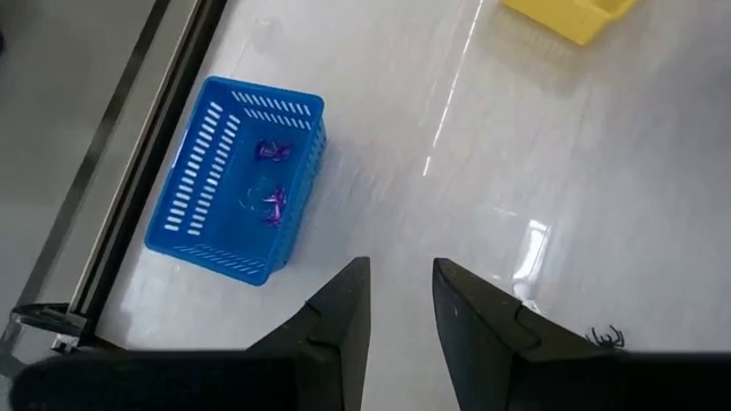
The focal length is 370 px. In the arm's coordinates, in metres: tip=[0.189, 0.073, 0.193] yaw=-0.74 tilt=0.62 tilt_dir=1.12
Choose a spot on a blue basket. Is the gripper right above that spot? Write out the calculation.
Blue basket: pixel (209, 228)
Spot straight below the gripper: (431, 289)
Offset right in the image ≈ -0.199 m
Offset up in the image ≈ 0.056 m
Image right, in the arm's axes = (cos(yaw), sin(yaw)) = (cos(-0.74), sin(-0.74)) = (0.738, -0.674)
Image up, in the arm's axes = (-sin(yaw), cos(yaw)) = (0.674, 0.738)
Move = offset right × image right + offset up × image up = -0.199 × (0.738, -0.674) + 0.056 × (0.674, 0.738) = (-0.109, 0.175) m
New position = tip + move = (0.189, 0.073) + (-0.109, 0.175) = (0.080, 0.248) m
Length of the move = √((-0.109)² + 0.175²) = 0.206 m
Lined up (within 0.02 m)? 0.206 ≥ 0.02, so no
